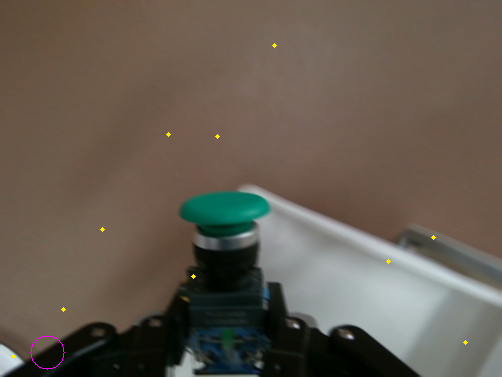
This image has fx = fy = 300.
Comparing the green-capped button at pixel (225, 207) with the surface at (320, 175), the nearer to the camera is the green-capped button at pixel (225, 207).
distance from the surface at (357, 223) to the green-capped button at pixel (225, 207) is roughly 21.5 centimeters
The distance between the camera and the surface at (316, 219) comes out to 30.4 centimeters.
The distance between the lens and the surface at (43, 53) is 29.6 centimeters.
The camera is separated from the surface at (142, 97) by 29.8 centimeters.
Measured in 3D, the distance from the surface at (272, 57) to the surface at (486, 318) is 31.8 centimeters.
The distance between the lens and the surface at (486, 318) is 28.3 centimeters.
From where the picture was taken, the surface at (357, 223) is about 30.4 centimeters away.
